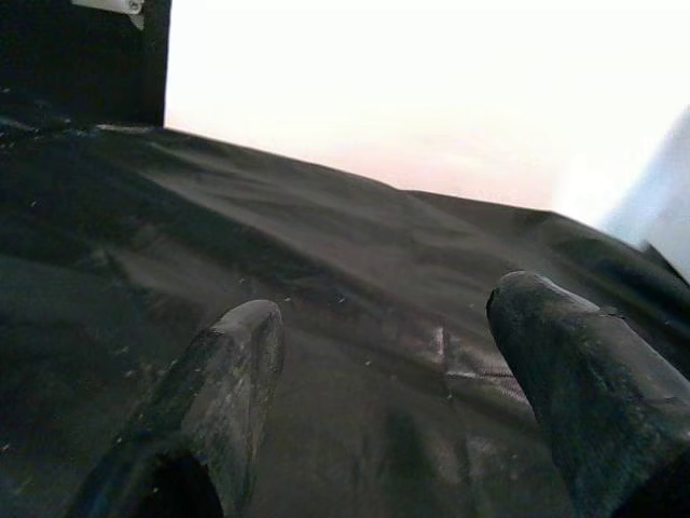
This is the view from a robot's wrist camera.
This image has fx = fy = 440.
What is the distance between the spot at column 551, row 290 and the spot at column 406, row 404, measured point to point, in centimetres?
12.3 cm
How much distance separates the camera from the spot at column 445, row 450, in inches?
7.0 in
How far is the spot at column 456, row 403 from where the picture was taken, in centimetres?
19.7 cm
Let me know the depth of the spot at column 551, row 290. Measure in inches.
3.4 in
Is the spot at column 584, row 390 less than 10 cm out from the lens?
yes
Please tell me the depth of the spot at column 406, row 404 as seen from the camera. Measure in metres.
0.193 m
